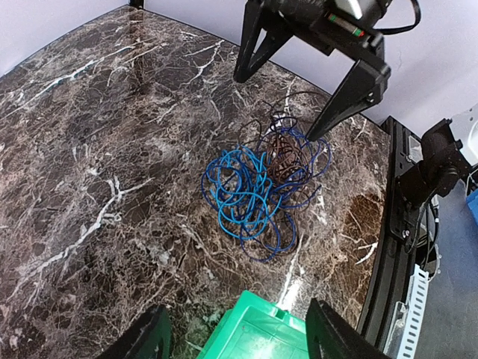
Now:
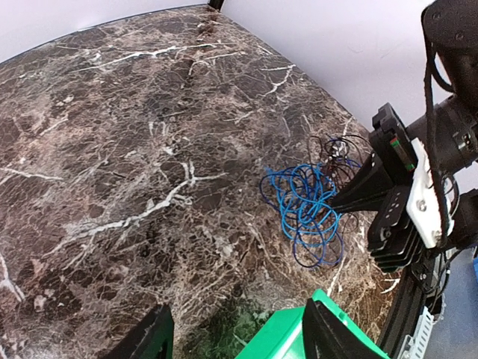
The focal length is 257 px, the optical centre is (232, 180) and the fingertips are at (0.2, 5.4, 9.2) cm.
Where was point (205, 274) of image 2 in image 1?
[146, 286]
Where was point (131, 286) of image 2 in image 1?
[81, 312]
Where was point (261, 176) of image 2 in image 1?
[190, 170]
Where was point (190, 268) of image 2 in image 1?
[130, 283]
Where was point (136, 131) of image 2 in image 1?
[61, 161]
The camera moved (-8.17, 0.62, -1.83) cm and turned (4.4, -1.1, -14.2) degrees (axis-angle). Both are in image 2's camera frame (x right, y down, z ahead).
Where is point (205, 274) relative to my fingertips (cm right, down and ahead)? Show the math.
Same point in image 1: (146, 286)
Lens distortion: too large to triangulate
Depth ≈ 24.7 cm
Right of the camera ≈ -2.7 cm
Down from the camera ≈ 9.4 cm
From the fingertips = (right, down, depth) − fingertips = (-2.7, 9.4, 24.7) − (0.2, 5.4, 9.2) = (-2.9, 4.0, 15.5) cm
Between the fingers? no
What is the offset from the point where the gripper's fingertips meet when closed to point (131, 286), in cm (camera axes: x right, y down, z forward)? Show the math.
Same point in image 1: (81, 312)
Lens distortion: too large to triangulate
Depth ≈ 21.5 cm
Right of the camera ≈ -9.5 cm
Down from the camera ≈ 10.0 cm
From the fingertips = (right, down, depth) − fingertips = (-9.5, 10.0, 21.5) − (0.2, 5.4, 9.2) = (-9.7, 4.6, 12.3) cm
Between the fingers? no
